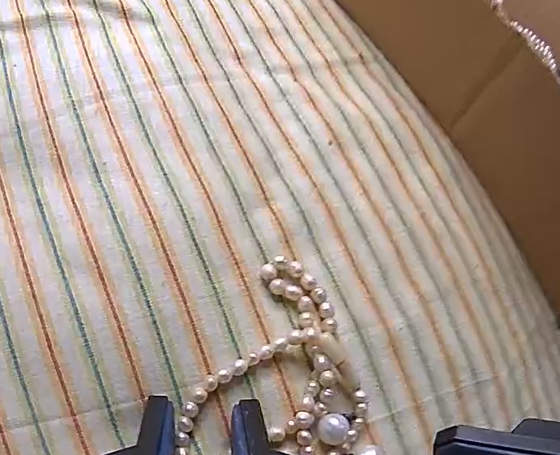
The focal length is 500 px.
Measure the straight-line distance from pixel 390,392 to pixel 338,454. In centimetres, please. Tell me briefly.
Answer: Taking depth into account, pixel 390,392 and pixel 338,454 are 3 cm apart.
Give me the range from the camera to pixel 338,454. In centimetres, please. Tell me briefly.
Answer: In this image, the depth of pixel 338,454 is roughly 13 cm.
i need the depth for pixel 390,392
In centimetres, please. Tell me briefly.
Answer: In this image, the depth of pixel 390,392 is roughly 14 cm.
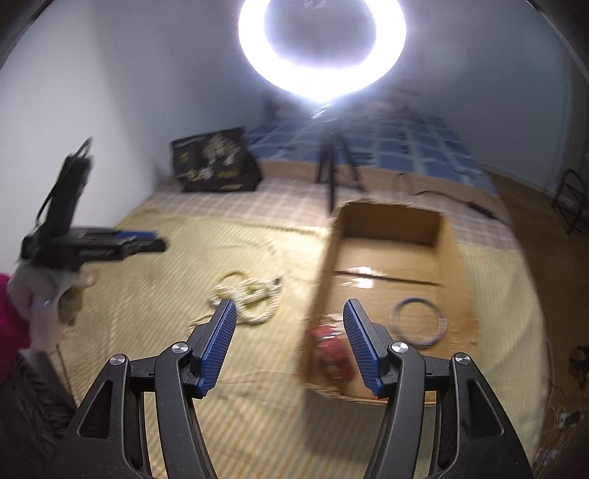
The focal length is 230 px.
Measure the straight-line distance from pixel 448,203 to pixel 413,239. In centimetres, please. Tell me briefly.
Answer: Taking depth into account, pixel 448,203 and pixel 413,239 are 18 cm apart.
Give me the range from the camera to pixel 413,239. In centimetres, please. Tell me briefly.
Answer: In this image, the depth of pixel 413,239 is roughly 32 cm.
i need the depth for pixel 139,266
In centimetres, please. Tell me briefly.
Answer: In this image, the depth of pixel 139,266 is roughly 38 cm.
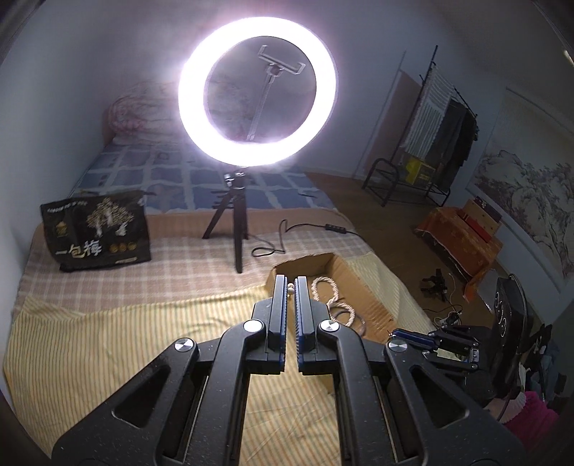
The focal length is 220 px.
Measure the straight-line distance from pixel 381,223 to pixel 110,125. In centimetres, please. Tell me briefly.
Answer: Taking depth into account, pixel 381,223 and pixel 110,125 are 185 cm apart.
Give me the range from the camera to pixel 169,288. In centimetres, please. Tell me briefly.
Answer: In this image, the depth of pixel 169,288 is roughly 36 cm.
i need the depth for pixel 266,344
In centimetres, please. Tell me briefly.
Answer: In this image, the depth of pixel 266,344 is roughly 7 cm.
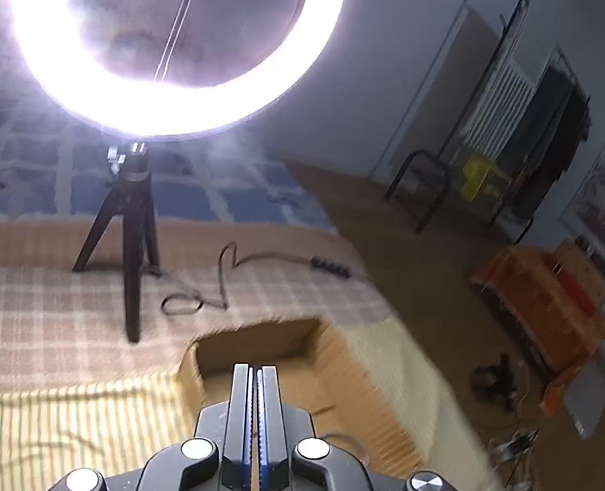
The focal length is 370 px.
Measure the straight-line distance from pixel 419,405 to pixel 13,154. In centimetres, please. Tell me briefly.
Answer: Taking depth into account, pixel 419,405 and pixel 13,154 are 81 cm apart.
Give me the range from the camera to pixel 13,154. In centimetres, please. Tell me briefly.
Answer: In this image, the depth of pixel 13,154 is roughly 52 cm.
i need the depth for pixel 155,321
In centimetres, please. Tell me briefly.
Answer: In this image, the depth of pixel 155,321 is roughly 39 cm.
